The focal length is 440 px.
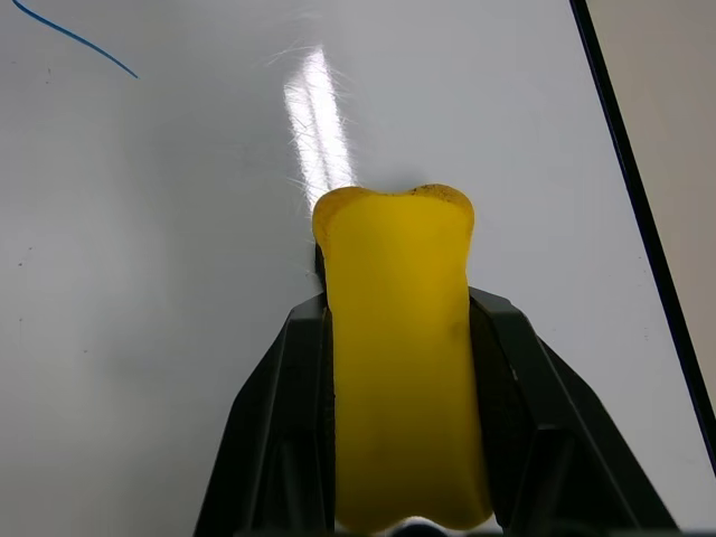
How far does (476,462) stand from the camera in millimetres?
77

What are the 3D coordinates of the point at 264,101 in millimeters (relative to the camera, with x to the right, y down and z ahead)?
(-22, -42, 111)

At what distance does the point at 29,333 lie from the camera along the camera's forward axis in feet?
0.333

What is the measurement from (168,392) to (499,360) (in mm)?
74

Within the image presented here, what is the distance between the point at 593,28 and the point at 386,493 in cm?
12.8

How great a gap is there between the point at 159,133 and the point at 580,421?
107 mm

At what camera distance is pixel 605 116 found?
117 millimetres

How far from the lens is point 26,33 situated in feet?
0.352

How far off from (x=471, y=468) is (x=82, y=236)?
0.099 meters

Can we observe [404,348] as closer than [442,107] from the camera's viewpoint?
Yes

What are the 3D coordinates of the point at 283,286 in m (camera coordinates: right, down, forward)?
(-0.016, 0.005, 0.106)

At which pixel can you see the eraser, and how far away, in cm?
[401, 368], 8.1 cm

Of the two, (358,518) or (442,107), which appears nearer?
(358,518)

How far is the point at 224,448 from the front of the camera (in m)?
0.061

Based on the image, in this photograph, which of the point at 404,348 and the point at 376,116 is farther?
the point at 376,116

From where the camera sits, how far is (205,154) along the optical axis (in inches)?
4.26

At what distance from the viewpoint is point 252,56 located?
11.1cm

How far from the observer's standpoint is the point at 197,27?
0.364 ft
